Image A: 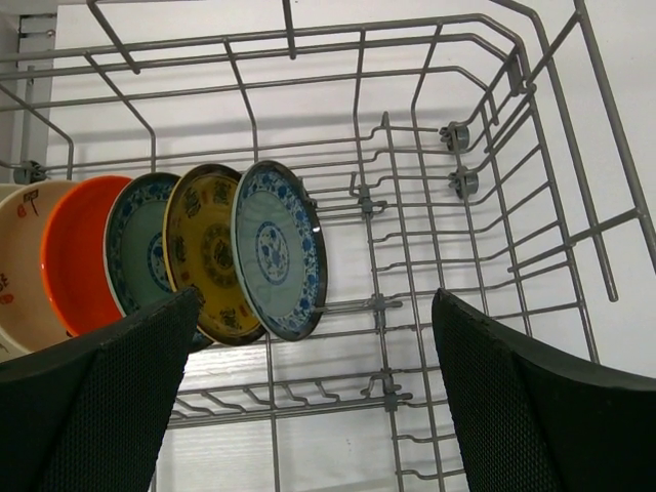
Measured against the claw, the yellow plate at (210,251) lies left.
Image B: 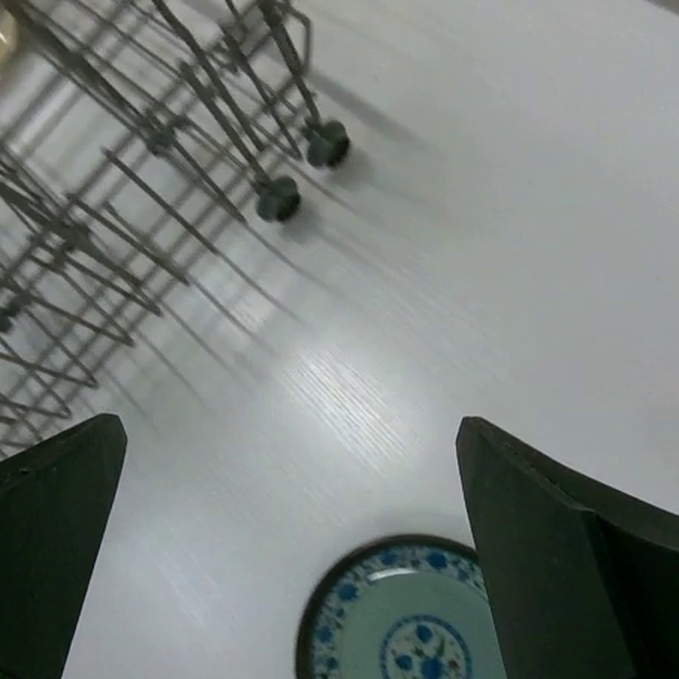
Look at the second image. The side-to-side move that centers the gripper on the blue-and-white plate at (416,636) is 0.069 m to the right.
